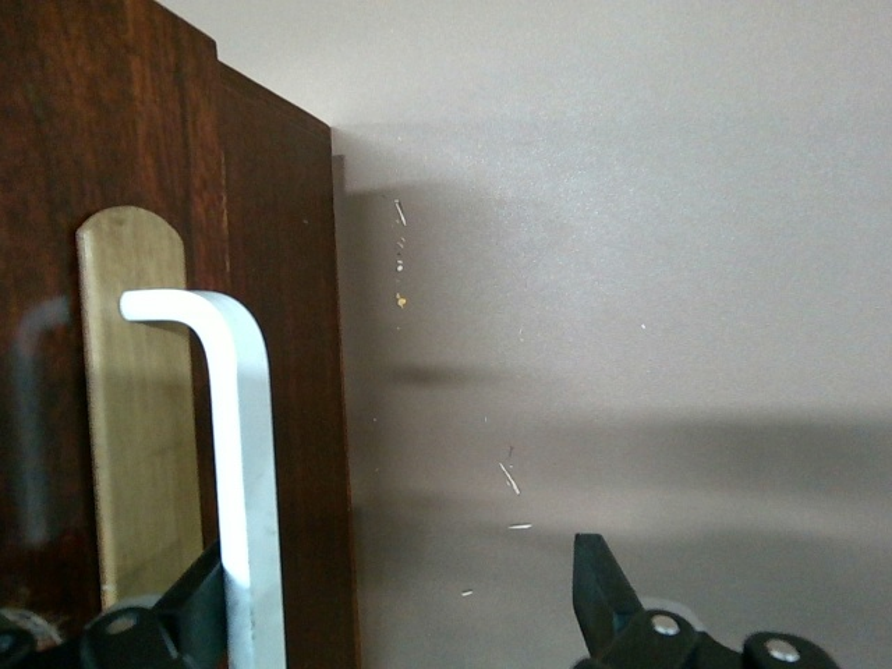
hand-frame displacement to the pale wood plate seen at (141, 418) (cm; positive means left and up and forward): [+7.0, +4.4, -2.2]
the white U-shaped bar handle seen at (239, 474) left or right of hand: left
in-hand camera vertical offset from the gripper's centerline to the white U-shaped bar handle seen at (239, 474) (cm; count up as positive): +3.6
